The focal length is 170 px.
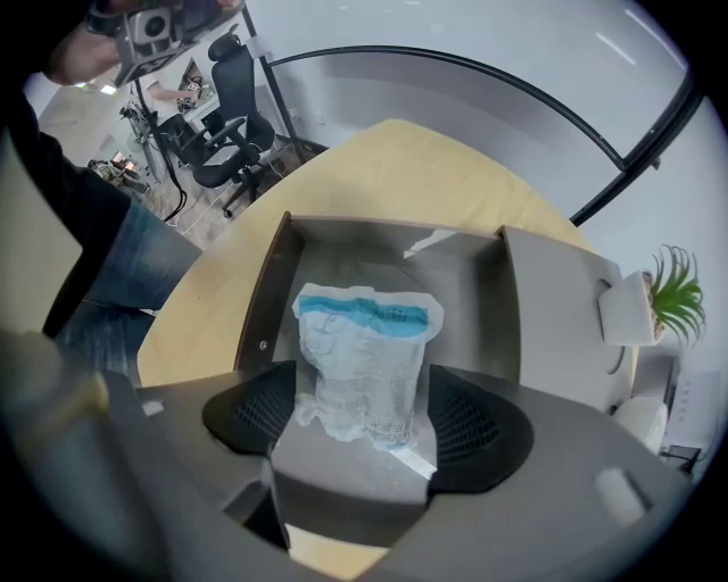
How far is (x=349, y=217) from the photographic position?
127mm

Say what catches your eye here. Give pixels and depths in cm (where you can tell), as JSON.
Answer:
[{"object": "plant", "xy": [671, 290]}, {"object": "box wall", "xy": [274, 285], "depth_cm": 13.0}, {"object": "packet", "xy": [364, 354], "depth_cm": 9.4}]

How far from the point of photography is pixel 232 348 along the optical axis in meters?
0.14

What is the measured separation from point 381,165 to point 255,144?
1223mm

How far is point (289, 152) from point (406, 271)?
2.03 m

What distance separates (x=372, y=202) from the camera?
0.17 metres

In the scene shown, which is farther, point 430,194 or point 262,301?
point 430,194

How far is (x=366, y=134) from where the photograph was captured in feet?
0.74

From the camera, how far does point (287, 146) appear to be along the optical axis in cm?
148.1

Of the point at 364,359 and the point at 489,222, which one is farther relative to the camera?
the point at 489,222

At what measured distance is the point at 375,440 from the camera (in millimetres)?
80

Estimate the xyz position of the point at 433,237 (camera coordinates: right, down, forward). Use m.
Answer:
(0.054, -0.039, 0.125)

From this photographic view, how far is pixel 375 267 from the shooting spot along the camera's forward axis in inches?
5.76

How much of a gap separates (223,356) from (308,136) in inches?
70.95

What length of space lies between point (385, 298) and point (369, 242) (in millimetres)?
64

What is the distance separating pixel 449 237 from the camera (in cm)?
12.1

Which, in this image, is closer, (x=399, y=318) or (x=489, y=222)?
(x=399, y=318)

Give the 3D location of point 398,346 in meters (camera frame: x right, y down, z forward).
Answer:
(0.020, 0.034, 0.094)
